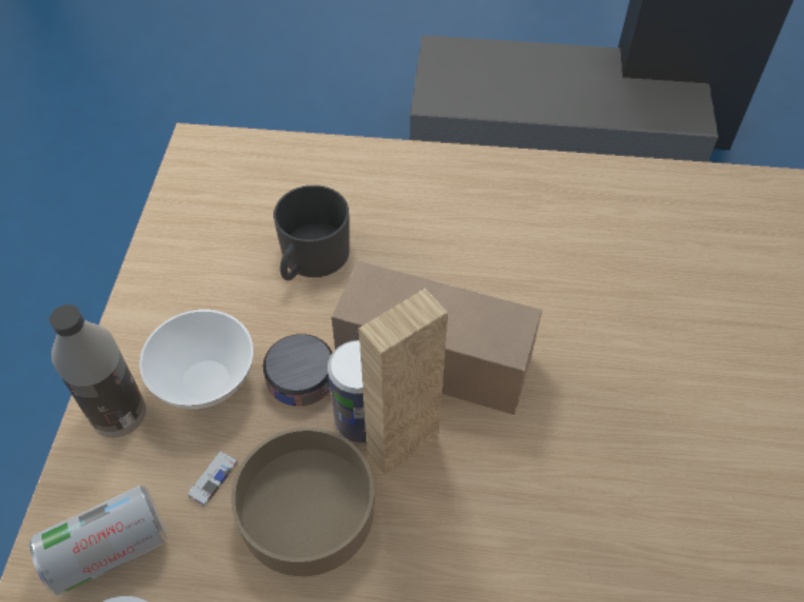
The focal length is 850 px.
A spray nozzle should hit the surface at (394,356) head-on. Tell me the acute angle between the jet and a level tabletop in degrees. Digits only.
0
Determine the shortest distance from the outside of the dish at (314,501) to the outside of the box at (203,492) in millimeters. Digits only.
23
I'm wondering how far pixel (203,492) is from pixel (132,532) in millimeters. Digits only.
98
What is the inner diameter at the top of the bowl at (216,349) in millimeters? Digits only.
125
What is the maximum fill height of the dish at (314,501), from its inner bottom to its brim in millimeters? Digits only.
45
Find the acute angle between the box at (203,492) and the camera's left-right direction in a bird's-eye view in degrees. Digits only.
60
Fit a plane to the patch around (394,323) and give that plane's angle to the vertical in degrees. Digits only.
90
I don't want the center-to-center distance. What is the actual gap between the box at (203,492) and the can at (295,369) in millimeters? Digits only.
87
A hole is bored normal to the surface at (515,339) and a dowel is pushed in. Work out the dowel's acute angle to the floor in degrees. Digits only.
90
